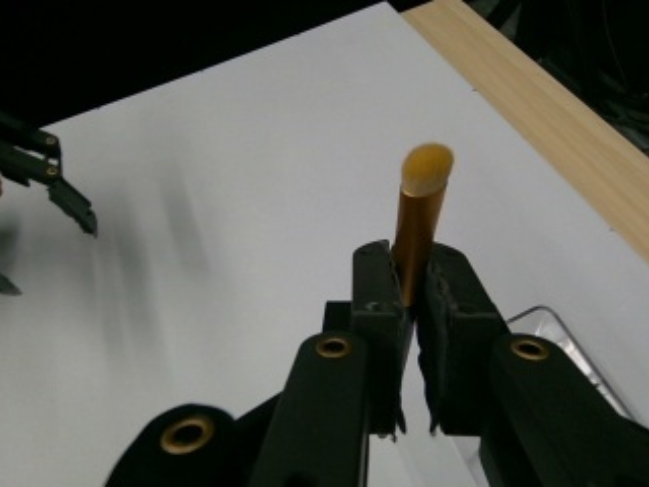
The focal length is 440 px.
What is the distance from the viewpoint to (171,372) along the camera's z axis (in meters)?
0.342

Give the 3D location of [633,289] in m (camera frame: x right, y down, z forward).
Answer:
(0.229, 0.034, 0.307)

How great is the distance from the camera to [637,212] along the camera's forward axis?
0.363m

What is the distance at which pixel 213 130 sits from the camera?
0.481 metres

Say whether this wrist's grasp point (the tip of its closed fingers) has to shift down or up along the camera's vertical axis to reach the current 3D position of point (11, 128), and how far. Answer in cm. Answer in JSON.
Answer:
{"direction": "up", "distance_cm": 8.3}

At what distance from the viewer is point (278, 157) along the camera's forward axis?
0.442 m

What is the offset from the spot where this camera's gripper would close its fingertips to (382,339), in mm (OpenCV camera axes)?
(-8, 10, -34)

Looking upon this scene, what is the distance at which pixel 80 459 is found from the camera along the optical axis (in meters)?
0.319

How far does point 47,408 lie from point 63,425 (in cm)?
2.1

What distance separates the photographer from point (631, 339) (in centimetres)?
28.9

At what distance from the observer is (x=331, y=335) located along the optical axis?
0.075 m

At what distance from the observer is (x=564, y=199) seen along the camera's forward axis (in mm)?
358

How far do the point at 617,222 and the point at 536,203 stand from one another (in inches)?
2.98

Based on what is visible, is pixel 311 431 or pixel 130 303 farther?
pixel 130 303

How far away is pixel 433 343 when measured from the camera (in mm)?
85

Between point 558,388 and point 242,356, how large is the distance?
0.300 metres

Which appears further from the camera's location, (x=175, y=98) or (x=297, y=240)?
(x=175, y=98)

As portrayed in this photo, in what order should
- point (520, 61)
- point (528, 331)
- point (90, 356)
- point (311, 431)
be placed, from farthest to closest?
point (520, 61) > point (90, 356) > point (528, 331) > point (311, 431)

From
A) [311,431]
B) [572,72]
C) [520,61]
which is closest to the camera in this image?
[311,431]

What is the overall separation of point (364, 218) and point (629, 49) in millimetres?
1229

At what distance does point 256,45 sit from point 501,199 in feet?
1.457

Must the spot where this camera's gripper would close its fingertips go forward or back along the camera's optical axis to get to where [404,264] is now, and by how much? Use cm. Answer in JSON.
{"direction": "back", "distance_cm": 1.8}

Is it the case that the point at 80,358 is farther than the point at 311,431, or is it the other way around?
the point at 80,358

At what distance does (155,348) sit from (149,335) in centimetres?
1.3

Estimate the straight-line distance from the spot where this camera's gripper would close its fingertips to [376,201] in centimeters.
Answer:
28.5

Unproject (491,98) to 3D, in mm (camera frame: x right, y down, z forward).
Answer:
(183, -158, 466)

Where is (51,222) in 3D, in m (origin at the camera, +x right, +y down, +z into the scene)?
(-0.264, -0.021, 0.449)
